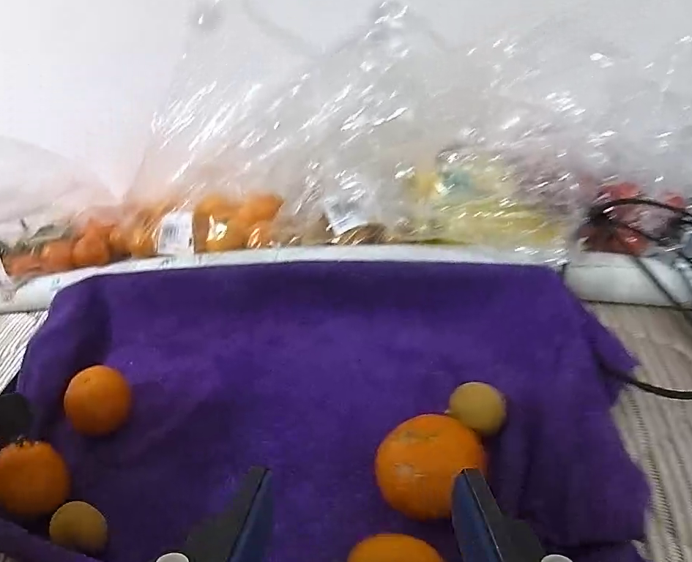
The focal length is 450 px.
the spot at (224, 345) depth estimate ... 272 mm
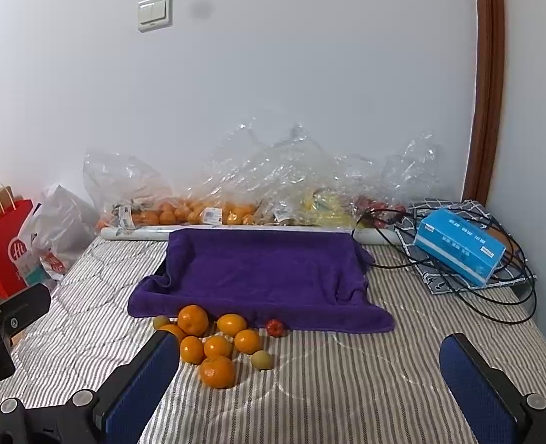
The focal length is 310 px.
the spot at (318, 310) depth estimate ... 394 mm
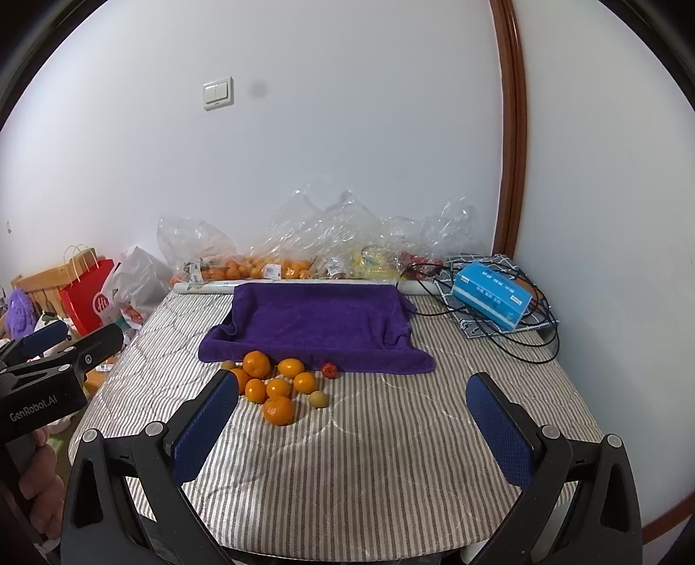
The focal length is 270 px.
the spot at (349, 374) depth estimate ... 408 mm
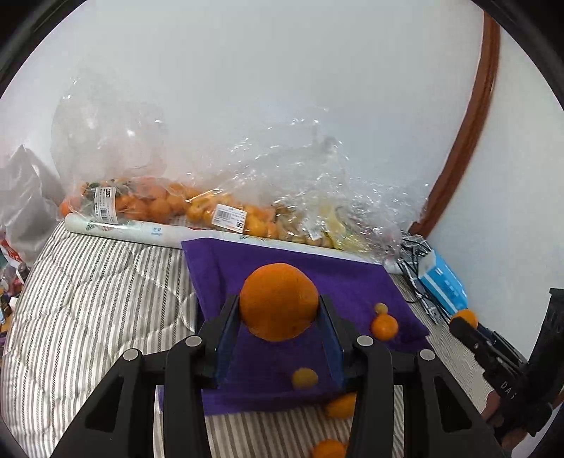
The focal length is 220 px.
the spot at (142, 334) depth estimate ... 186 mm
